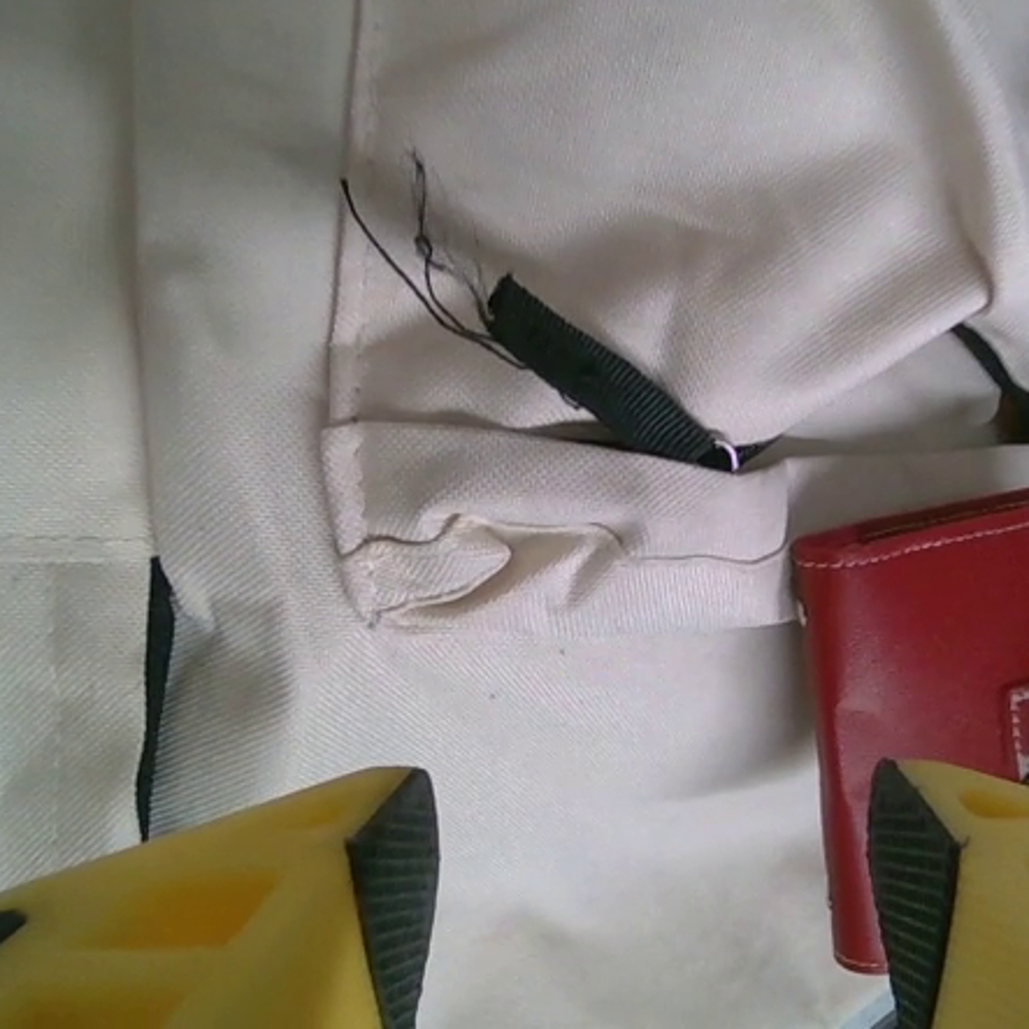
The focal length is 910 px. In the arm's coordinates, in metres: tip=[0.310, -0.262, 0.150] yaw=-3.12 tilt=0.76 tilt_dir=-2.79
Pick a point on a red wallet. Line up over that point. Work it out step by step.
Red wallet: at (946, 632)
Going straight down, the gripper lands at: (351, 615)
Gap right in the image ≈ 0.124 m
Gap up in the image ≈ -0.030 m
Image right, in the arm's axes = (cos(yaw), sin(yaw)) = (cos(-3.12), sin(-3.12)) = (-1.000, -0.022)
Image up, in the arm's axes = (-sin(yaw), cos(yaw)) = (0.022, -1.000)
Move = gap right × image right + gap up × image up = 0.124 × (-1.000, -0.022) + (-0.030) × (0.022, -1.000) = (-0.125, 0.027) m
Target = tip + move = (0.310, -0.262) + (-0.125, 0.027) = (0.185, -0.235) m
Distance to move = √((-0.125)² + 0.027²) = 0.128 m
Already lined up (within 0.02 m)? 0.128 ≥ 0.02, so no
